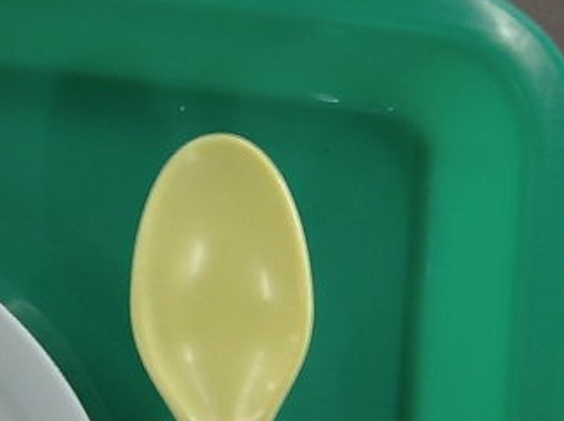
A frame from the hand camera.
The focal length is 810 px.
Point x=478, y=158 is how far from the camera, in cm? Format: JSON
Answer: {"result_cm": 19.1}
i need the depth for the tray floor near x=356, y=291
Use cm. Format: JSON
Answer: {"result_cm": 19.7}
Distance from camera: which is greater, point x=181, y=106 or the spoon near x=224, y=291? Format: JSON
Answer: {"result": "point x=181, y=106"}
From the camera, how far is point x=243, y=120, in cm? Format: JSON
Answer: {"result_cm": 19.6}
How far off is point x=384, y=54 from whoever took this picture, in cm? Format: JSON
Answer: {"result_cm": 18.3}
